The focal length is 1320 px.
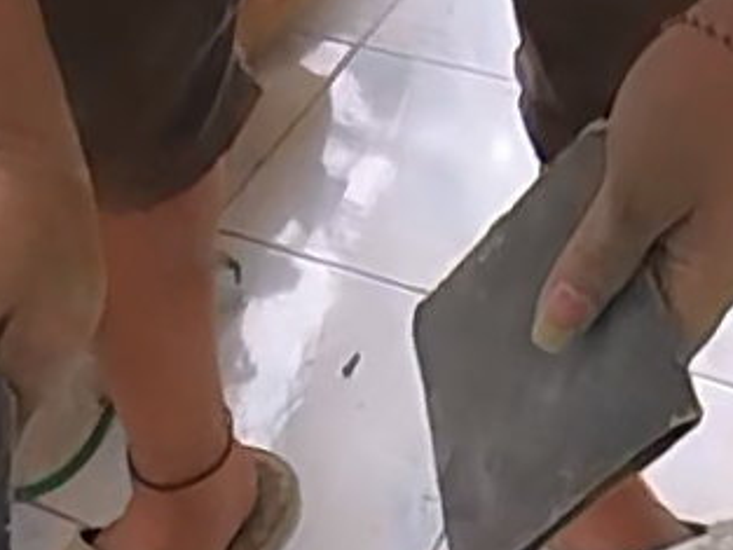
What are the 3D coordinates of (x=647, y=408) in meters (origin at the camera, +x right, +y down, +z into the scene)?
(0.082, 0.039, 0.388)

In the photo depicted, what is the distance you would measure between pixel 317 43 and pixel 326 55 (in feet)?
0.058

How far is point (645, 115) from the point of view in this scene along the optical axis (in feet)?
1.309

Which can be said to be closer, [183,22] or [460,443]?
[460,443]

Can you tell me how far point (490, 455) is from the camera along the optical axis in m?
0.443

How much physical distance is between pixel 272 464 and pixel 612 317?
19.98 inches

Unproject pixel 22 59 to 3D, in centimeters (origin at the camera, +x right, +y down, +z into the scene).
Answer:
(-10.6, -6.7, 40.7)

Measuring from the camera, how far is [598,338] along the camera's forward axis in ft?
1.373

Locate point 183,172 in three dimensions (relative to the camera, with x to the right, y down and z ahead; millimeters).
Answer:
(-90, -50, 647)

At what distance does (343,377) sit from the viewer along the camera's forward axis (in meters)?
0.986

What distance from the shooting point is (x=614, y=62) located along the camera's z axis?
641 mm

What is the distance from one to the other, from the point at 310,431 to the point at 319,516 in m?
0.078

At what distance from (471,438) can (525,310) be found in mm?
48

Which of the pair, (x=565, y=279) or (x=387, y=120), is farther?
(x=387, y=120)

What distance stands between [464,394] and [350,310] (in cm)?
54.0

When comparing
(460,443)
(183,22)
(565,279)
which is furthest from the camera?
(183,22)

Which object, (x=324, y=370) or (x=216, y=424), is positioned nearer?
(x=216, y=424)

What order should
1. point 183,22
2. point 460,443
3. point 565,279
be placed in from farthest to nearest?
point 183,22
point 460,443
point 565,279

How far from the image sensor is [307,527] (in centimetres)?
91.2

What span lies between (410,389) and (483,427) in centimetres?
50.2

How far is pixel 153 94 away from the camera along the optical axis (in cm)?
59.7

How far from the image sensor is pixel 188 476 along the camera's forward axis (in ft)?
2.641

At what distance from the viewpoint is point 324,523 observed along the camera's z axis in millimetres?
907
